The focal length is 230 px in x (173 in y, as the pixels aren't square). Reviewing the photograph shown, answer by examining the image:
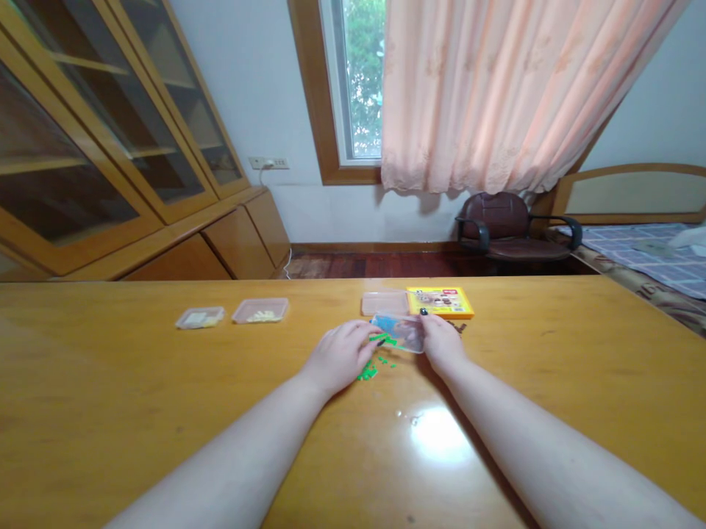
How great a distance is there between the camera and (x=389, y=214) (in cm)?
169.4

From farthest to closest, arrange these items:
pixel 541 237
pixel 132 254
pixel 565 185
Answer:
pixel 541 237, pixel 565 185, pixel 132 254

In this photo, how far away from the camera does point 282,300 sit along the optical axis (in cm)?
51.5

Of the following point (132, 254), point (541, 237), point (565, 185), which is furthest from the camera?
point (541, 237)

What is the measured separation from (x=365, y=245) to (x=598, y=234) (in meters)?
1.537

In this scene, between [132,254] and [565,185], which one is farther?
[565,185]

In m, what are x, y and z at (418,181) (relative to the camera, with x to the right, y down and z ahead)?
(0.419, -0.701, 1.417)

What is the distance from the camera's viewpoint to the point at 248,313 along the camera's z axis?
501mm

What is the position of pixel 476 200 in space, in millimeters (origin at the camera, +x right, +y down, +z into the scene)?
(814, -565, 1437)

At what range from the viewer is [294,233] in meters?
1.951

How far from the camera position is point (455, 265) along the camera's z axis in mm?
1619

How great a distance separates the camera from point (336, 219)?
182.0 centimetres

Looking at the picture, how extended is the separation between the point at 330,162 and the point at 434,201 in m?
0.757

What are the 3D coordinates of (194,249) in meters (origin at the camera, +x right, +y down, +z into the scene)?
(-0.614, -0.078, 0.969)

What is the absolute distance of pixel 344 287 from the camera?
55.9 centimetres

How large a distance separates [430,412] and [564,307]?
39.6 cm

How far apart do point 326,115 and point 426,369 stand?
1.612 m

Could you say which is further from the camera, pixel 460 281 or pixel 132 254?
pixel 132 254

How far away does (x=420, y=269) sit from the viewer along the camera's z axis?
1653 mm

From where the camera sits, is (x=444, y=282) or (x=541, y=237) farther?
(x=541, y=237)

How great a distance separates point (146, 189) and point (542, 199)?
2.090 meters

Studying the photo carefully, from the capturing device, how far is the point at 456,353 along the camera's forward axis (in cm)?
31.2

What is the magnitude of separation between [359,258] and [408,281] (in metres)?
1.322
